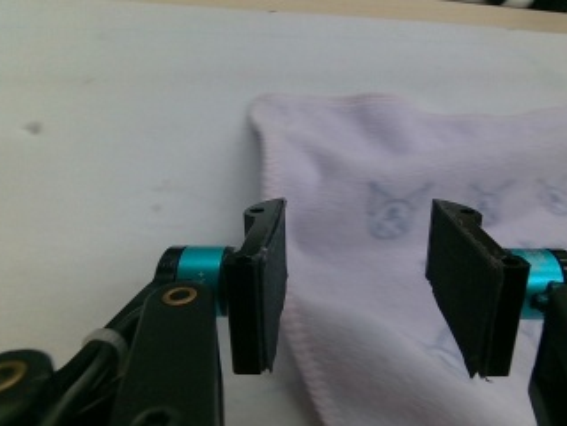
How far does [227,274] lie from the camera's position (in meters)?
0.07

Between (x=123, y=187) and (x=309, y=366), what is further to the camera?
(x=123, y=187)

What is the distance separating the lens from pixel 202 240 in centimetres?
14.2

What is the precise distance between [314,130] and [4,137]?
0.401ft

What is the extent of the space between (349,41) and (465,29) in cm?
11.0

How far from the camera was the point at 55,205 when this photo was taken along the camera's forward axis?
0.14 meters

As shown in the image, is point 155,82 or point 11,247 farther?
point 155,82

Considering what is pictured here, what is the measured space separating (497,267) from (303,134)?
12.5 cm

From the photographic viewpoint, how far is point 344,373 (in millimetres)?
120

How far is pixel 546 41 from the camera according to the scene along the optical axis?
0.975 ft

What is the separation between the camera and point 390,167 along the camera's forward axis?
172 millimetres

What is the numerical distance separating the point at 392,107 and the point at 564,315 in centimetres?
15.6

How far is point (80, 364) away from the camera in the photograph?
0.203 ft

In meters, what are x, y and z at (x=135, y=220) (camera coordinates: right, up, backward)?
(-0.052, -0.003, -0.141)

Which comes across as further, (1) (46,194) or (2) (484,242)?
(1) (46,194)

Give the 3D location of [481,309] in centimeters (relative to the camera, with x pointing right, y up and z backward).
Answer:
(3.8, -1.9, -7.1)

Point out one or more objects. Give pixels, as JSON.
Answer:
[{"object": "towel", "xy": [477, 160]}]

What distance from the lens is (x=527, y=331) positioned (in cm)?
13.7
